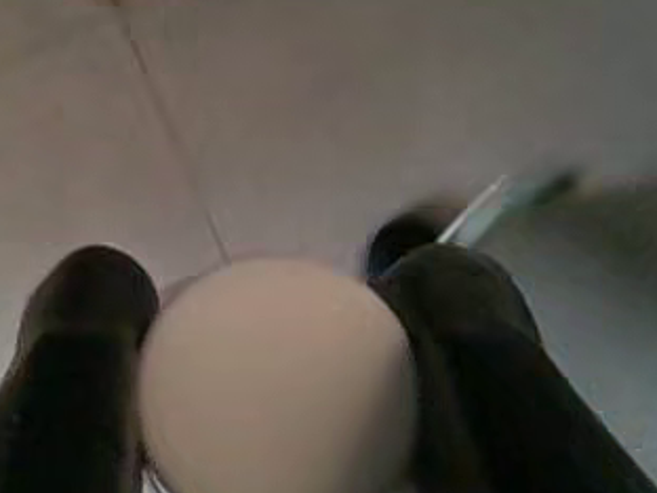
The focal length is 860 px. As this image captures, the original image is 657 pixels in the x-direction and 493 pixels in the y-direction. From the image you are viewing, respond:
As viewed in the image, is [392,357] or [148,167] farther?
[148,167]

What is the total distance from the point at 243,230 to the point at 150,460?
1.844 feet

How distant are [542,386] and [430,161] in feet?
1.835

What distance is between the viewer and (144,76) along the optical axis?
61.7cm

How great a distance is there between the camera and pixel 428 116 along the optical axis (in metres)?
0.623

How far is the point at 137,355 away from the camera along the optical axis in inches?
3.24

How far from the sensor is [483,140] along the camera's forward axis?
0.626 metres

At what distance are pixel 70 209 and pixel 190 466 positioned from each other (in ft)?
1.908

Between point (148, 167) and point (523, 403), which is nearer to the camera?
point (523, 403)

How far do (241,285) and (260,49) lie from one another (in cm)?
55.7

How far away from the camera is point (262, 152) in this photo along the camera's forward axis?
2.069 feet

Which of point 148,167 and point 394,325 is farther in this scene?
point 148,167

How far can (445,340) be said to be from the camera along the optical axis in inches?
3.24

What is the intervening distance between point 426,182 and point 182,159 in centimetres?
17.8

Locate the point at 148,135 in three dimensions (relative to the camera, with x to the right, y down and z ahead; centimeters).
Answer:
(-13.3, -8.2, 62.3)

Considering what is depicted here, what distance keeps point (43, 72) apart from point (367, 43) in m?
0.237

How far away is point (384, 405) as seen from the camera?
82mm

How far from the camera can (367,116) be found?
2.052 ft

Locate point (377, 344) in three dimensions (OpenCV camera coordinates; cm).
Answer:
(0.5, 0.9, 8.4)

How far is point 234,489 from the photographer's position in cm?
7.7

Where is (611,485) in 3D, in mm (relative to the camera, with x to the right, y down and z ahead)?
(21, 18, 67)
